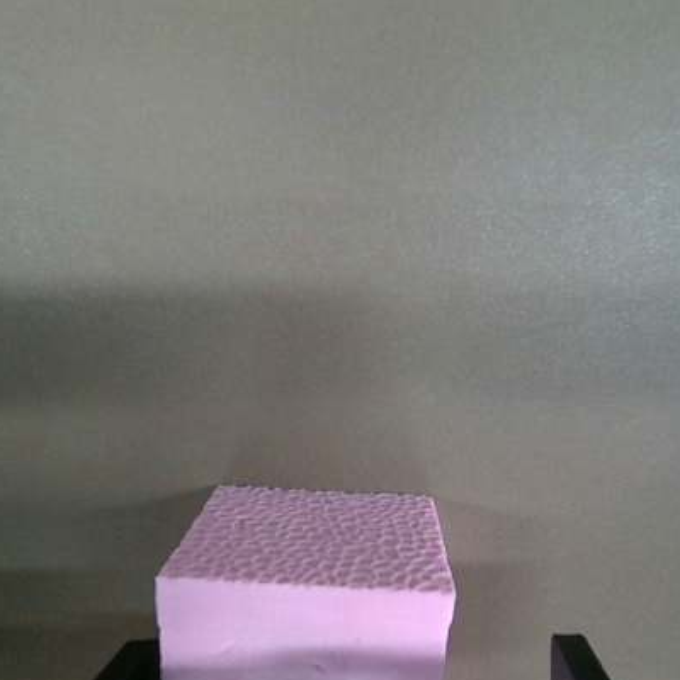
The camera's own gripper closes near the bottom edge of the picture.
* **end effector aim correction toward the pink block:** left: 8mm; up: 27mm
